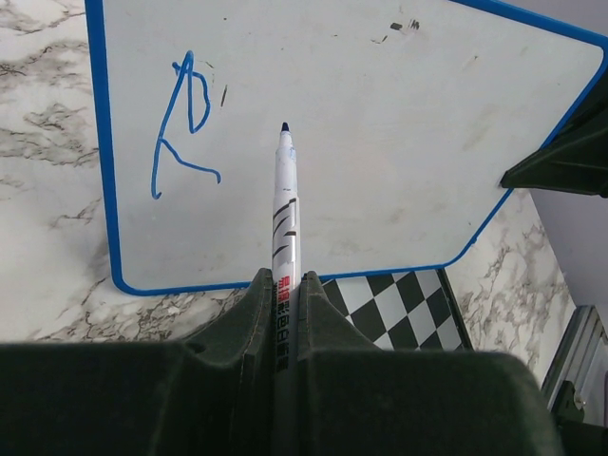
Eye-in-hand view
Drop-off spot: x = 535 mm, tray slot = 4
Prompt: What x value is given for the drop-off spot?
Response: 535 mm

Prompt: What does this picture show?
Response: A dark gripper holds a white marker over a blue-rimmed whiteboard with a blue scribble on it, on a marble-patterned surface with part of a black-and-white checkered board showing.

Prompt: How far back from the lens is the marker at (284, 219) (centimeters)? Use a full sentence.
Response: The camera is separated from the marker at (284, 219) by 13.5 cm.

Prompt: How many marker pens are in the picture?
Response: There is one marker pen.

